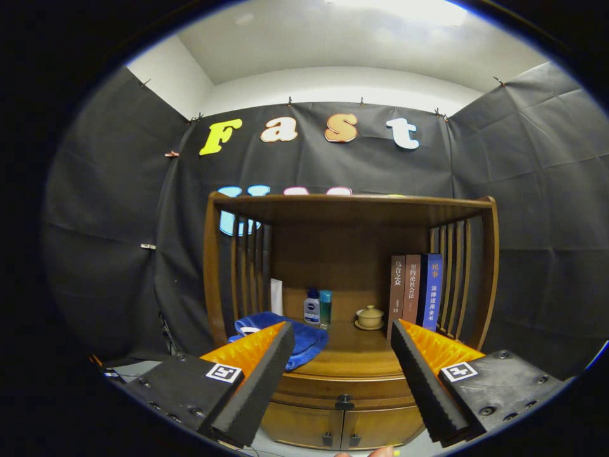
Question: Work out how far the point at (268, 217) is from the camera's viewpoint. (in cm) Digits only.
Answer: 54.4

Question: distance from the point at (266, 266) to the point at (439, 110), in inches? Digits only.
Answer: 71.9

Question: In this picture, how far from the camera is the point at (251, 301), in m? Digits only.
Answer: 0.535

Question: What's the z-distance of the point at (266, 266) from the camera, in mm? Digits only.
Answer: 670

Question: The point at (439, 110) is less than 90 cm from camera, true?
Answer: no

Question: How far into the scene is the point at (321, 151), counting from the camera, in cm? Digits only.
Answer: 117.1

